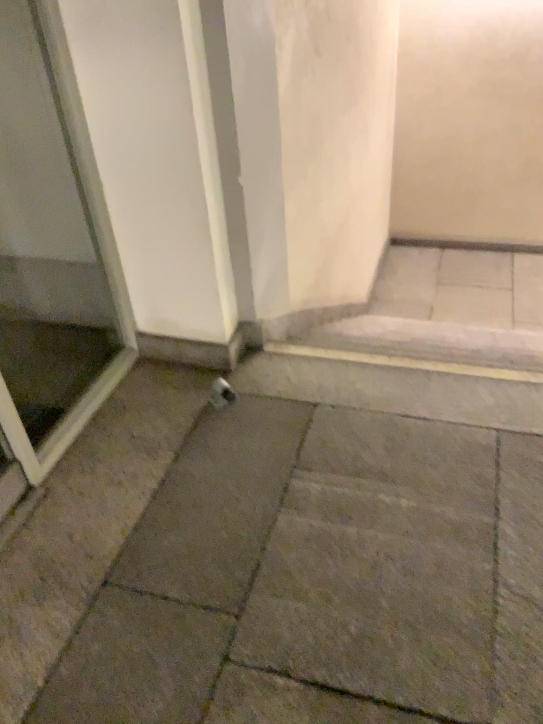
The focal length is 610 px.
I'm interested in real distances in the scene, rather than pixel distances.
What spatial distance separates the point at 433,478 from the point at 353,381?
0.48 metres

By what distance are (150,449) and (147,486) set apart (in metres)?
0.16

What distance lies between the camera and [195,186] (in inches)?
70.8

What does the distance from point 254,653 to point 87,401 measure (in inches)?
42.2

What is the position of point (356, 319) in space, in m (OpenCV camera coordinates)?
(0.51, -0.20, 3.56)

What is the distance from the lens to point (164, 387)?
215 centimetres

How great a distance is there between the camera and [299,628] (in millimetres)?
1379

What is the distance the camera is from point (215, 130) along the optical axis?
178cm

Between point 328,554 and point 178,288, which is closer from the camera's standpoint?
point 328,554

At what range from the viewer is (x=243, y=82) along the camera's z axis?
1.87 m

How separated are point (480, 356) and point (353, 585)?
1.43 meters

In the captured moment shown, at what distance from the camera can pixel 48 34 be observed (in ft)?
5.35

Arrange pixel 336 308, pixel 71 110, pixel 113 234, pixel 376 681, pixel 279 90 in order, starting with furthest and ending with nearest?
1. pixel 336 308
2. pixel 279 90
3. pixel 113 234
4. pixel 71 110
5. pixel 376 681

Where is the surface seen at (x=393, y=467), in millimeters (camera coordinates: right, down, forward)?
(358, 327, 1765)

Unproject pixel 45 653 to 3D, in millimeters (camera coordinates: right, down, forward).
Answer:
(-512, 680, 1379)

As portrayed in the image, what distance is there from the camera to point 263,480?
1763 mm

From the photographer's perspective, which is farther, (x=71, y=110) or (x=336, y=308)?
(x=336, y=308)

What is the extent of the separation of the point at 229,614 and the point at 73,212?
146cm

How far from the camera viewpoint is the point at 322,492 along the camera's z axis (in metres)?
1.71

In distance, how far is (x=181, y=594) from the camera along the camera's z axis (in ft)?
4.83

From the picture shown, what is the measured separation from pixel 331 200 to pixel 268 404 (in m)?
1.83

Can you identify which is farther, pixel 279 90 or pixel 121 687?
pixel 279 90

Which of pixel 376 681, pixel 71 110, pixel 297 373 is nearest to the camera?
pixel 376 681
